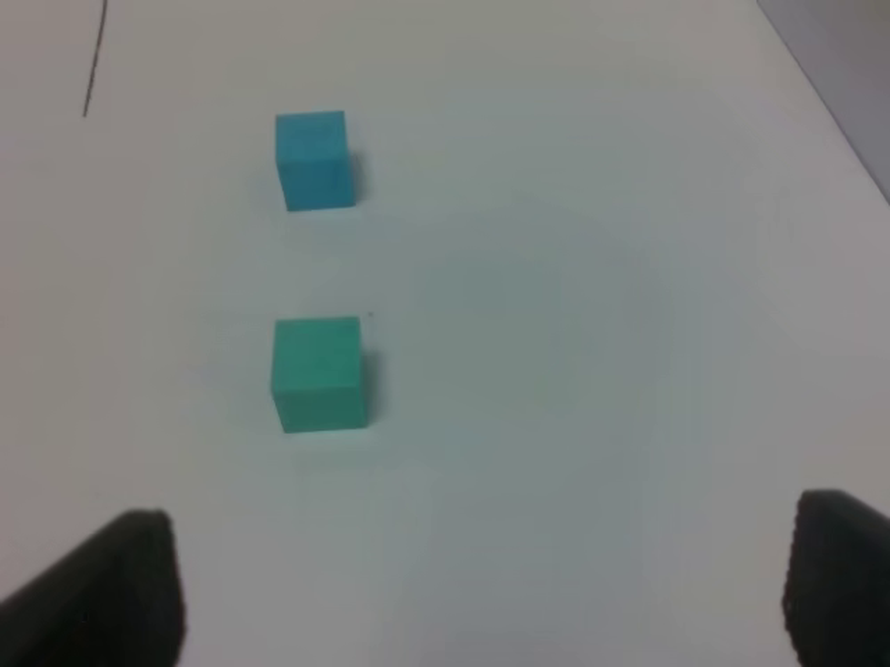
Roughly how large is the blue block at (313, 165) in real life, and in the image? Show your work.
Actual size ≈ 5.4 cm
Edges: (307, 114), (319, 208)
Size in pixels = √((319 − 307)² + (208 − 114)²) = 95 px
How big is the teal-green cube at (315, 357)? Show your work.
Actual size ≈ 5.3 cm
Edges: (313, 319), (321, 429)
Size in pixels = √((321 − 313)² + (429 − 319)²) = 110 px
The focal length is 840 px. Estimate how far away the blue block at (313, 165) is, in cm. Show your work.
Distance from the camera = focal length × actual size ÷ size in pixels = 840 × 5.4 ÷ 95 = 47.7 cm
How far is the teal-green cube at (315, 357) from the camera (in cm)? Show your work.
Distance from the camera = focal length × actual size ÷ size in pixels = 840 × 5.3 ÷ 110 = 40.5 cm
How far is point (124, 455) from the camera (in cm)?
40.3
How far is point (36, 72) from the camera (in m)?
0.591
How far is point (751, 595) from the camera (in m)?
0.365
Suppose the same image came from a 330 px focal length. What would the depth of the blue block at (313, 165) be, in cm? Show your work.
Distance from the camera = focal length × actual size ÷ size in pixels = 330 × 5.4 ÷ 95 = 18.8 cm
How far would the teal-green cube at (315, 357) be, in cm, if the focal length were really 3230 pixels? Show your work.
Distance from the camera = focal length × actual size ÷ size in pixels = 3230 × 5.3 ÷ 110 = 155.6 cm
